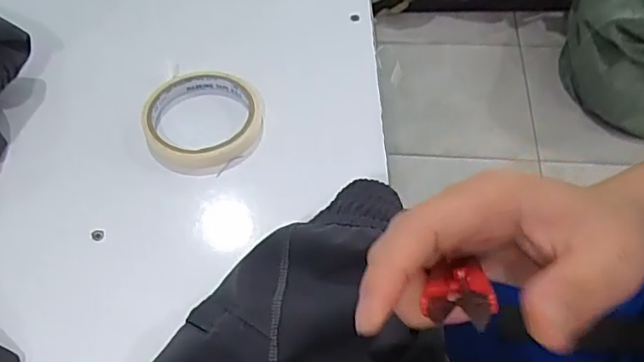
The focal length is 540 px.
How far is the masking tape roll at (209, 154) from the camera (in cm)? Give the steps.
Edges: (141, 122), (264, 122)
Physical size ≈ 9.8 cm
Apparent size = 264 - 141 = 123 px
Distance = focal length × physical size / apparent size = 540 × 9.8 / 123 = 43.0 cm
